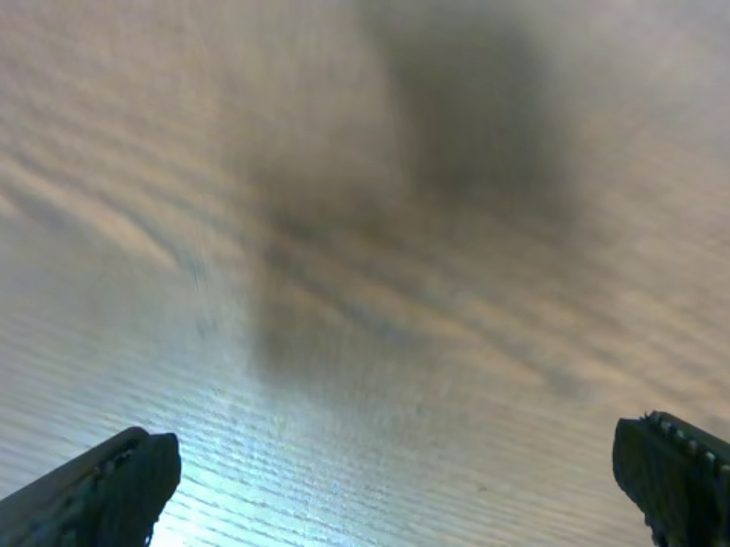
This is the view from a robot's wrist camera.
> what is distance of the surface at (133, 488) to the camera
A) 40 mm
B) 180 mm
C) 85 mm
C
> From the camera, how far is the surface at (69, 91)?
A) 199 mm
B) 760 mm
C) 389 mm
A
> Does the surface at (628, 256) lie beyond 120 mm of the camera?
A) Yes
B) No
A
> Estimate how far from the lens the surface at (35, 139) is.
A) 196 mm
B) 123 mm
A
